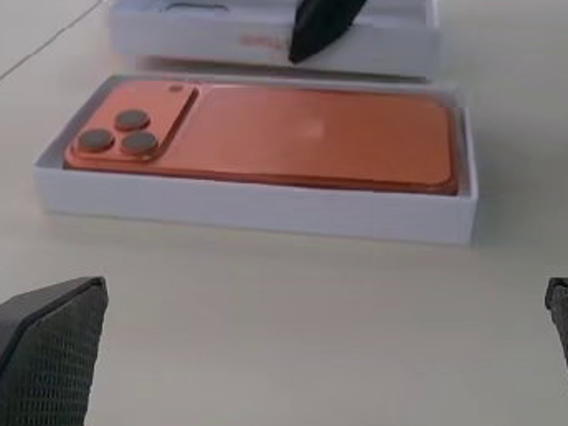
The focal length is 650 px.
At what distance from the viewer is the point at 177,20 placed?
0.371 m

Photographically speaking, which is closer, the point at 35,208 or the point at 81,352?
the point at 81,352

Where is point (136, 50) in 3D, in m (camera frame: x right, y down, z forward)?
(-0.088, -0.097, 0.390)

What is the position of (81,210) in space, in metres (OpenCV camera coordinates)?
(-0.087, -0.001, 0.278)

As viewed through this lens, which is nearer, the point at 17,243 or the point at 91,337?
the point at 91,337

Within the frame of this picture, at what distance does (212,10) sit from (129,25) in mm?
77

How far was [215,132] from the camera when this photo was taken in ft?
0.919

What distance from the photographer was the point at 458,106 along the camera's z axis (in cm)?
29.6

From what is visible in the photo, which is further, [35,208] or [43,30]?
[43,30]

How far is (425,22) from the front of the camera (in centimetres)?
41.8

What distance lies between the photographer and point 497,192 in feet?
0.940

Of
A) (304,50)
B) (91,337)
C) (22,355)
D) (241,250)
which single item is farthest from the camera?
(304,50)

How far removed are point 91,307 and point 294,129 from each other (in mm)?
192

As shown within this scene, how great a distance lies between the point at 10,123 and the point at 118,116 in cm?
9.4

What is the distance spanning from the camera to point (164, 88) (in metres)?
0.312

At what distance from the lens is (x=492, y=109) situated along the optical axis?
0.343 metres

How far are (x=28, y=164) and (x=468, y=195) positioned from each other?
20.5cm

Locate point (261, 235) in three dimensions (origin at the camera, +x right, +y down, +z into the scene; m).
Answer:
(-0.009, 0.009, 0.267)

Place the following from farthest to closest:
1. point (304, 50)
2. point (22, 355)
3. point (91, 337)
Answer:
point (304, 50)
point (91, 337)
point (22, 355)

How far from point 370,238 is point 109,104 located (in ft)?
0.444

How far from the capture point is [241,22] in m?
0.362

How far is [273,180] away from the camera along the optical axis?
0.254 m

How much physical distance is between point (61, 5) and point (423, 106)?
1.036 ft
